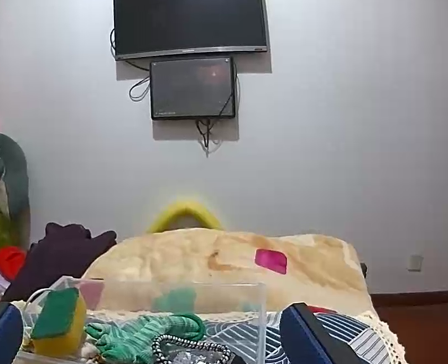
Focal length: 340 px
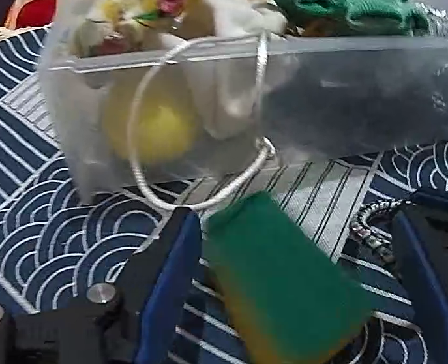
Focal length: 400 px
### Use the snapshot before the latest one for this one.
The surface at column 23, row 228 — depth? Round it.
About 6 feet from the camera.

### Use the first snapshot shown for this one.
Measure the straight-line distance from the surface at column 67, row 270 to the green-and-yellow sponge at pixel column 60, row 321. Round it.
2 feet or so.

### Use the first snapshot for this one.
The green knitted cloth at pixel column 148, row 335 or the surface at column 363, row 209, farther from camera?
The surface at column 363, row 209, it's more distant.

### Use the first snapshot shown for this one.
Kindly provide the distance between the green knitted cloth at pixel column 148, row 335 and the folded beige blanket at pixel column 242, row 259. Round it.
Close to 2 feet.

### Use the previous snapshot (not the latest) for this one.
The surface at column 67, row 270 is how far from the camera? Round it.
Its depth is about 3 feet.

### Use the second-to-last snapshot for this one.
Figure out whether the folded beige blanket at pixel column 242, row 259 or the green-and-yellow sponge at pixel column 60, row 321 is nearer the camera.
Pretty sure it's the green-and-yellow sponge.

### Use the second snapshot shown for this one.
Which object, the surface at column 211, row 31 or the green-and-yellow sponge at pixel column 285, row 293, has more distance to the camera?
The surface at column 211, row 31 is the farther one.

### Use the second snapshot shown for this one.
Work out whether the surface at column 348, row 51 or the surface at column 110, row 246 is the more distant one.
That's the surface at column 110, row 246.

